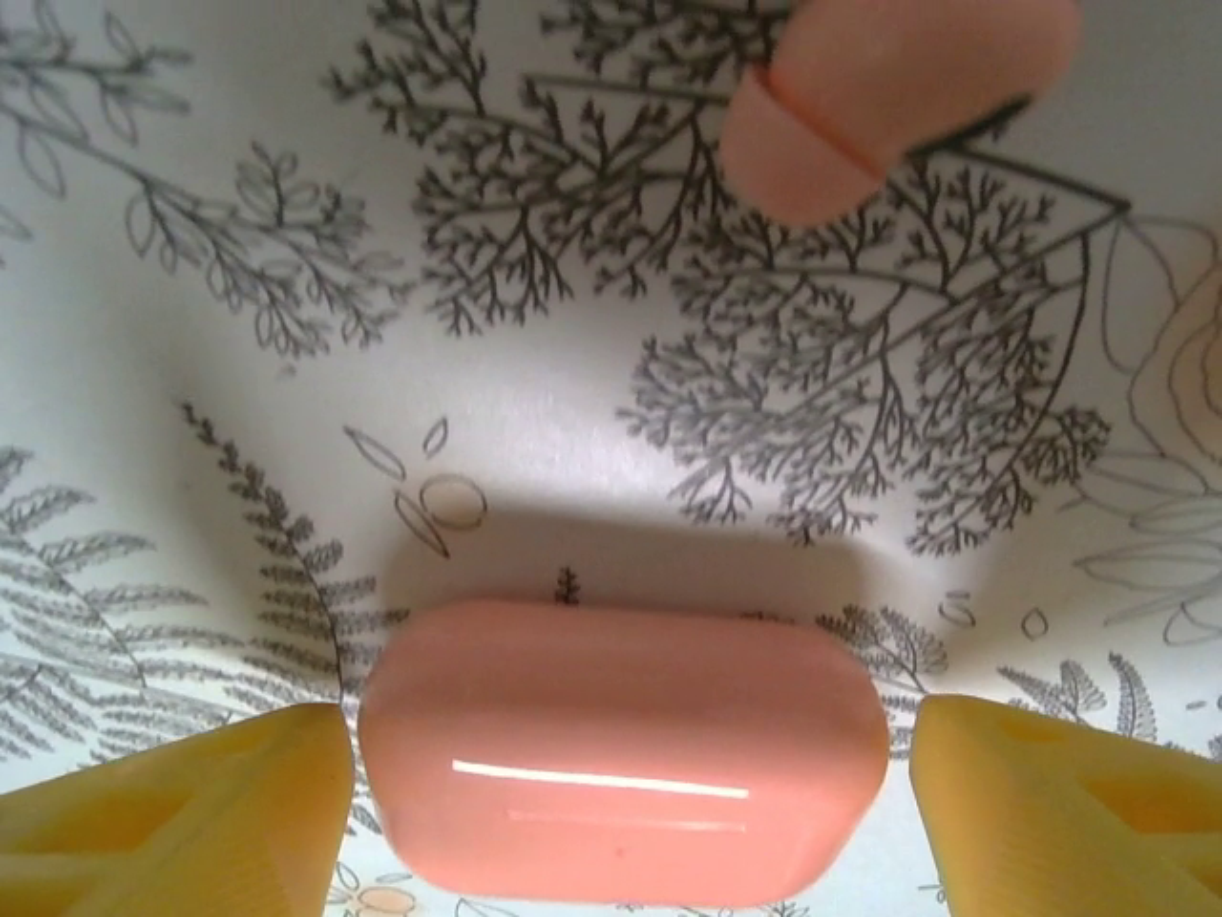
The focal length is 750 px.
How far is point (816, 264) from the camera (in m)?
0.06
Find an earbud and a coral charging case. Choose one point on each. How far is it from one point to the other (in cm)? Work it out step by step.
Earbud: at (867, 81), depth ≈ 4.5 cm
Coral charging case: at (562, 753), depth ≈ 7.4 cm
Gap in the image plane ≈ 5.7 cm
Depth gap = 7.4 − 4.5 = 2.9 cm
Total distance = √(gap in the image plane² + depth gap²) = √(5.7² + 2.9²) = 6.4 cm
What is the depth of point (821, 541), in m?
0.08
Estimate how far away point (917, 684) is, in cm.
9.9
